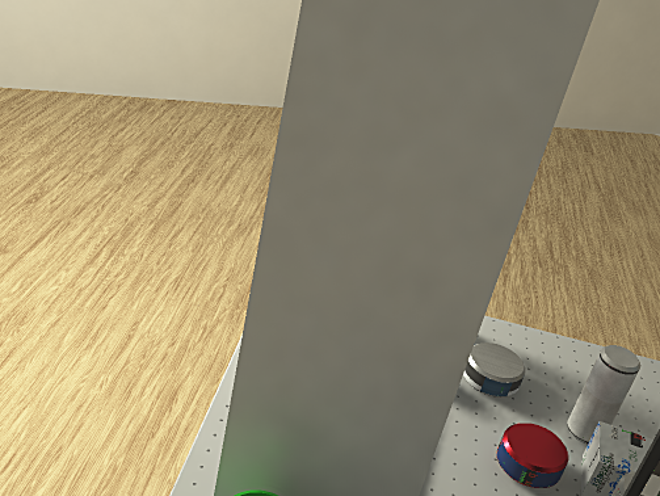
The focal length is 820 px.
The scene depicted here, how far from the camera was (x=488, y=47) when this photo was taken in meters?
0.564

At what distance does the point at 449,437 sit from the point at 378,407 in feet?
1.086

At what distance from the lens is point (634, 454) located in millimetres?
973

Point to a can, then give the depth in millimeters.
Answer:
(604, 391), 1024 millimeters

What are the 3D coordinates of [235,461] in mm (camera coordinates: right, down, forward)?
(-93, 210, 812)

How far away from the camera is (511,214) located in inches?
24.21

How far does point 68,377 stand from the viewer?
2297 millimetres

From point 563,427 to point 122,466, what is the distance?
1.313 m

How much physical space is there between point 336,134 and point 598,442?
580 millimetres

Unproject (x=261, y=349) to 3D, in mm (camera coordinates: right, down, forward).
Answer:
(-61, 91, 739)

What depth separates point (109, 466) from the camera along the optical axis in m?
2.055

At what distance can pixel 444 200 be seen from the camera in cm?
62.5

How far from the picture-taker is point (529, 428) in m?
1.021

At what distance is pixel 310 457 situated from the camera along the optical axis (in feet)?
2.570
